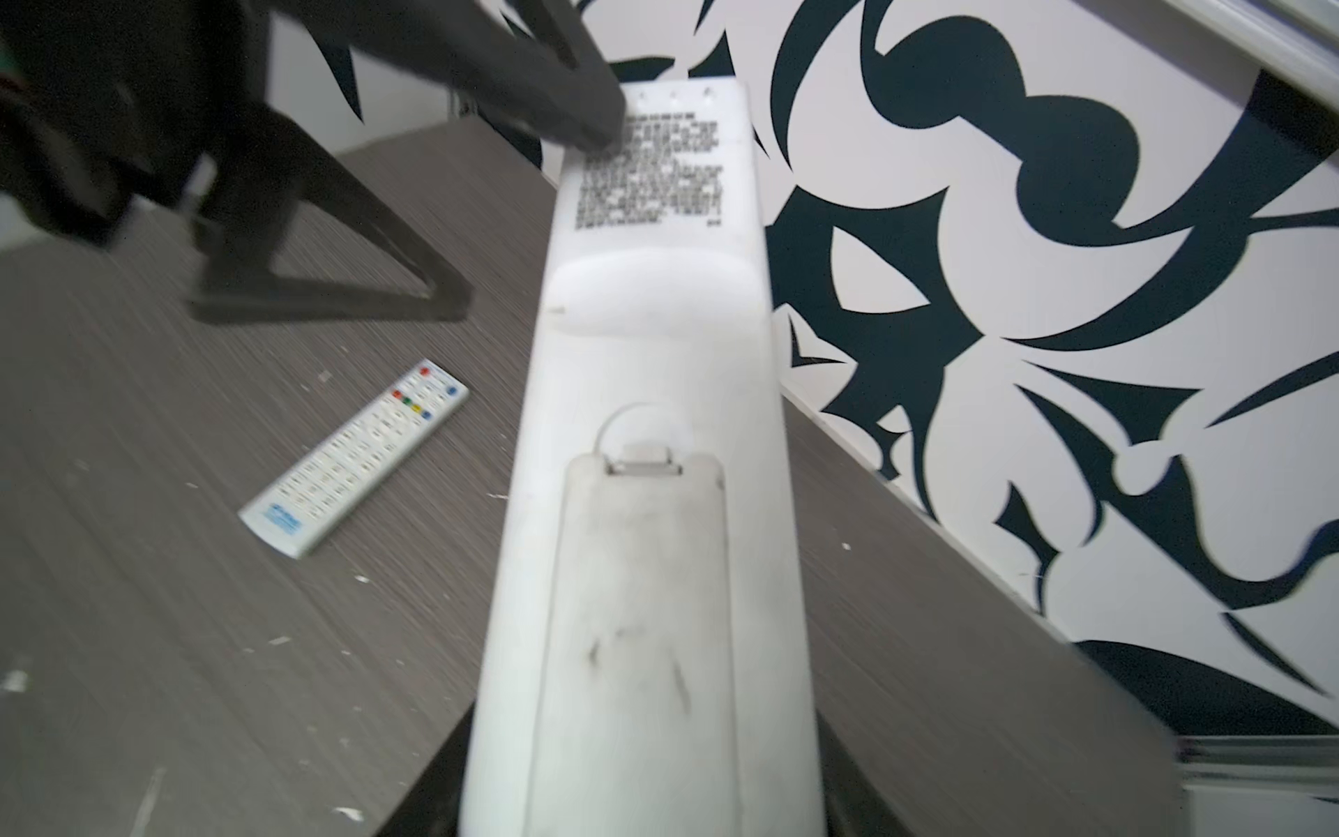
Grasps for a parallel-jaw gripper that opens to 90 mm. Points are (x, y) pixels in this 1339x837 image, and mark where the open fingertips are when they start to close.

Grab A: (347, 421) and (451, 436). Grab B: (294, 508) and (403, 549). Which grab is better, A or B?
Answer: A

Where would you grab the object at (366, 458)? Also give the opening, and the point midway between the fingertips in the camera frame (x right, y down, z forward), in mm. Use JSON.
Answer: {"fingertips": [[358, 402], [433, 463]], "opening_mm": 85, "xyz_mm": [-213, 7, 410]}

